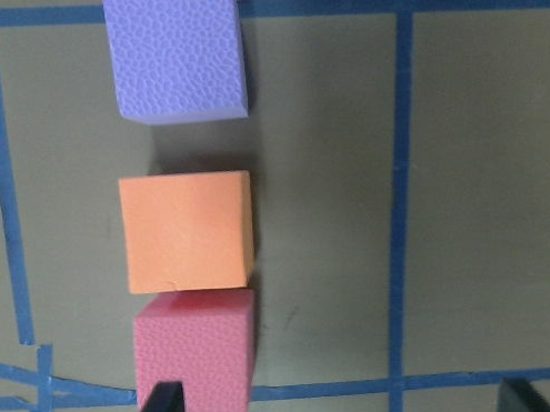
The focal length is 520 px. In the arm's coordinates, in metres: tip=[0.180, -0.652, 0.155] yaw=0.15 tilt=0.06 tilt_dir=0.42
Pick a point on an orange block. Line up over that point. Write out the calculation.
Orange block: pixel (187, 221)
Going straight down, the gripper lands at: (311, 272)
Offset right in the picture ≈ -0.065 m
Offset up in the picture ≈ 0.040 m
Picture right, in the arm's axes = (cos(yaw), sin(yaw)) = (cos(0.15), sin(0.15)) = (0.989, 0.149)
Picture up, in the arm's axes = (-sin(yaw), cos(yaw)) = (-0.149, 0.989)
Move = offset right × picture right + offset up × picture up = -0.065 × (0.989, 0.149) + 0.040 × (-0.149, 0.989) = (-0.070, 0.030) m
Goal = tip + move = (0.180, -0.652) + (-0.070, 0.030) = (0.110, -0.622) m
Length of the move = √((-0.070)² + 0.030²) = 0.076 m
Lined up before moving (within 0.02 m)? 0.076 ≥ 0.02, so no
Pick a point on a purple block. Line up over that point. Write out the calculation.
Purple block: pixel (177, 49)
Going straight down, the gripper lands at: (311, 272)
Offset right in the picture ≈ -0.064 m
Offset up in the picture ≈ 0.121 m
Picture right, in the arm's axes = (cos(yaw), sin(yaw)) = (cos(0.15), sin(0.15)) = (0.989, 0.149)
Picture up, in the arm's axes = (-sin(yaw), cos(yaw)) = (-0.149, 0.989)
Move = offset right × picture right + offset up × picture up = -0.064 × (0.989, 0.149) + 0.121 × (-0.149, 0.989) = (-0.081, 0.110) m
Goal = tip + move = (0.180, -0.652) + (-0.081, 0.110) = (0.099, -0.542) m
Length of the move = √((-0.081)² + 0.110²) = 0.137 m
Lined up before moving (within 0.02 m)? 0.137 ≥ 0.02, so no
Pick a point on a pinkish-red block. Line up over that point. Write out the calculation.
Pinkish-red block: pixel (195, 335)
Going straight down, the gripper lands at: (311, 272)
Offset right in the picture ≈ -0.065 m
Offset up in the picture ≈ -0.022 m
Picture right, in the arm's axes = (cos(yaw), sin(yaw)) = (cos(0.15), sin(0.15)) = (0.989, 0.149)
Picture up, in the arm's axes = (-sin(yaw), cos(yaw)) = (-0.149, 0.989)
Move = offset right × picture right + offset up × picture up = -0.065 × (0.989, 0.149) + (-0.022) × (-0.149, 0.989) = (-0.061, -0.031) m
Goal = tip + move = (0.180, -0.652) + (-0.061, -0.031) = (0.119, -0.683) m
Length of the move = √((-0.061)² + (-0.031)²) = 0.068 m
Lined up before moving (within 0.02 m)? 0.068 ≥ 0.02, so no
